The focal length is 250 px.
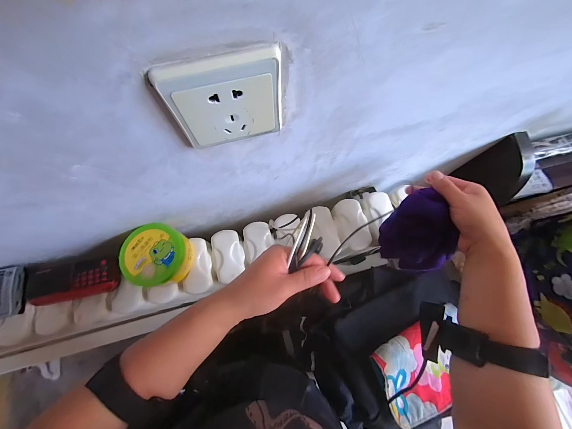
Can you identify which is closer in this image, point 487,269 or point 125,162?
point 125,162

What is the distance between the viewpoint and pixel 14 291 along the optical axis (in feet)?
1.242

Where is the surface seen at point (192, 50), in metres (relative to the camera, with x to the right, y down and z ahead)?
(-0.056, -0.099, 0.148)

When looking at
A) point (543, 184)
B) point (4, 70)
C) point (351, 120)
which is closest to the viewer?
point (4, 70)

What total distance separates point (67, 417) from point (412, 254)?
1.463 feet

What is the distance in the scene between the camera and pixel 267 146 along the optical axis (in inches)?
10.66

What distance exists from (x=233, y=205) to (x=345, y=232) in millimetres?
207

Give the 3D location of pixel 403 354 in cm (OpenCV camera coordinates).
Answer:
(21.6, 25.6, 45.1)

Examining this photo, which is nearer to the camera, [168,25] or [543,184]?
[168,25]

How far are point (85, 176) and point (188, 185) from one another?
0.101m

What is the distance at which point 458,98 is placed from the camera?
28.3 centimetres

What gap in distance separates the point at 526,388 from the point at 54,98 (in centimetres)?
46.4

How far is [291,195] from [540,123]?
451 mm

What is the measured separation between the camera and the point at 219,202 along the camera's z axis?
0.384 meters

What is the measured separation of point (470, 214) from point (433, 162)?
0.637 ft

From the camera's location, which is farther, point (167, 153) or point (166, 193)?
point (166, 193)

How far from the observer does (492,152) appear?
1.598ft

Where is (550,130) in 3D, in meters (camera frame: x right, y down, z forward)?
(0.503, -0.159, 0.468)

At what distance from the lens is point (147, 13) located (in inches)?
4.93

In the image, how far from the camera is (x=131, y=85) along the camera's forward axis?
160 millimetres

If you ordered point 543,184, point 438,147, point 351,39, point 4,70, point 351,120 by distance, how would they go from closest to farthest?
point 4,70 < point 351,39 < point 351,120 < point 438,147 < point 543,184

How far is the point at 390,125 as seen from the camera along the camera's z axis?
0.981 feet

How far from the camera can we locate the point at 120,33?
5.09 inches
